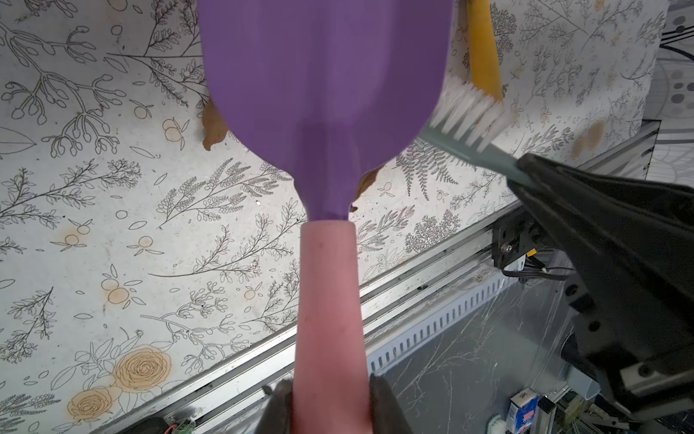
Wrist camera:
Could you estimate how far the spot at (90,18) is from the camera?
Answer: 15.4 cm
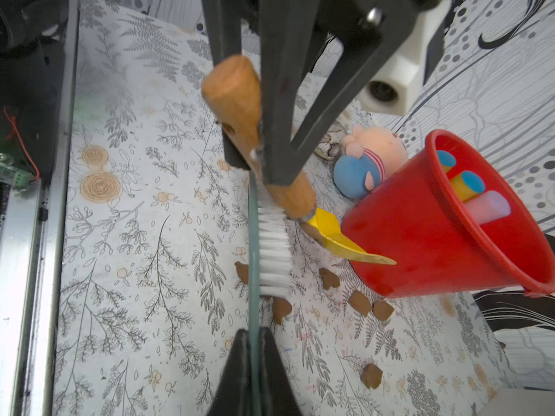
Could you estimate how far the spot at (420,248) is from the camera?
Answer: 30.5 cm
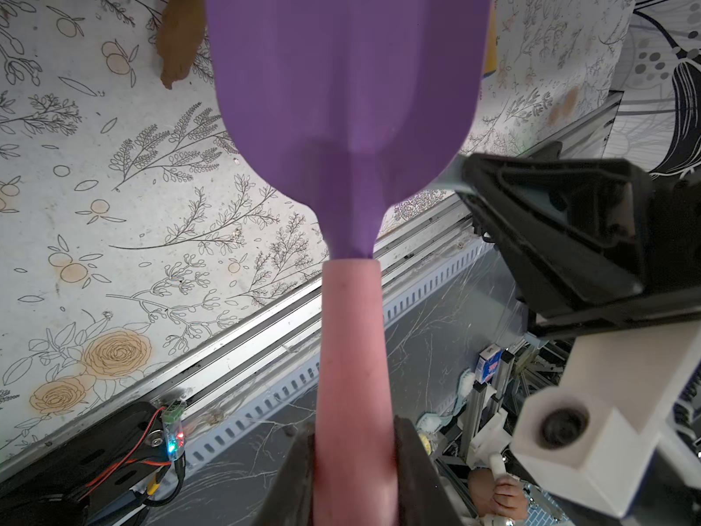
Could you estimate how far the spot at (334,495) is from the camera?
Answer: 6.9 cm
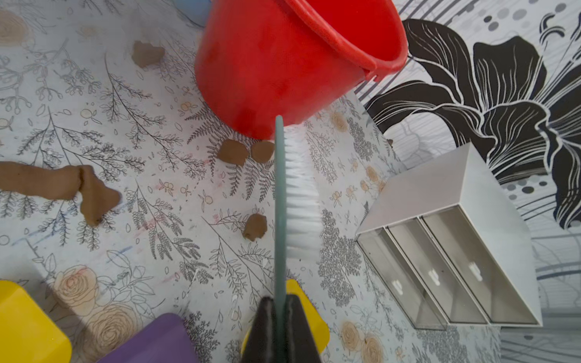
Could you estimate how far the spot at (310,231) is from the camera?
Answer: 10.9 cm
